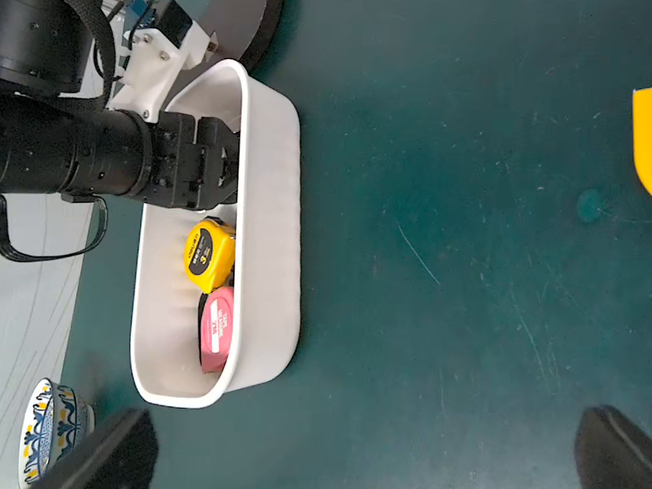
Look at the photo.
The distance separating the yellow tape measure at 210,253 from the fingertips is 0.34m.
The lateral move that lines the hand up with the pink tape measure at 218,330 is 0.11m to the left.
Only counting the approach direction, the pink tape measure at 218,330 is forward of the fingertip plane by 0.22m.
